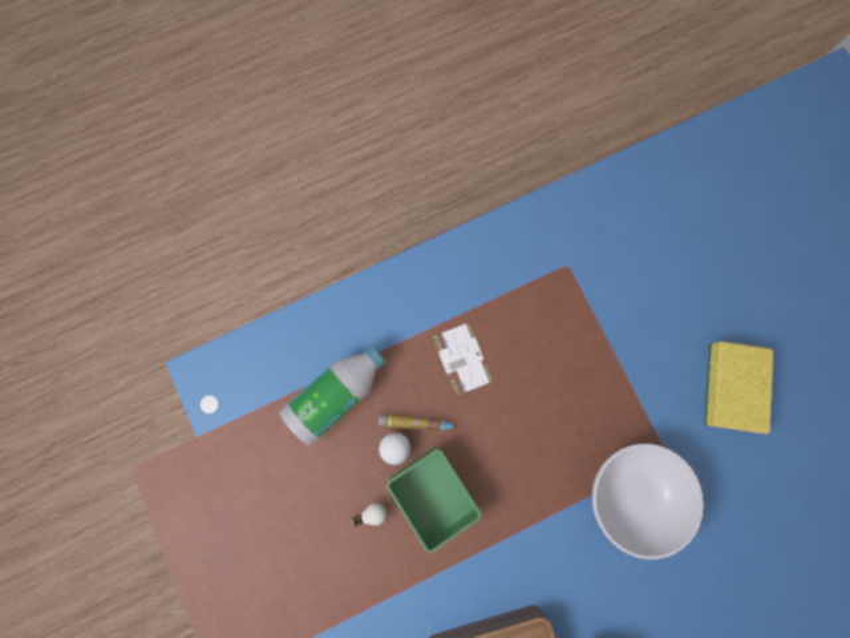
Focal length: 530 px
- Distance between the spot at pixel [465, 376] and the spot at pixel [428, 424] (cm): 8.3
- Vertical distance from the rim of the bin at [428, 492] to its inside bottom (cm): 4.8
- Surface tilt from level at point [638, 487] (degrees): 0
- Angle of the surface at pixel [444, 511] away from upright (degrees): 90
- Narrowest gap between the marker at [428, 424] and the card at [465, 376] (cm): 3.9
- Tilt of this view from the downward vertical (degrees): 9
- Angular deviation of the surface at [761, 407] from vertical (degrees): 90
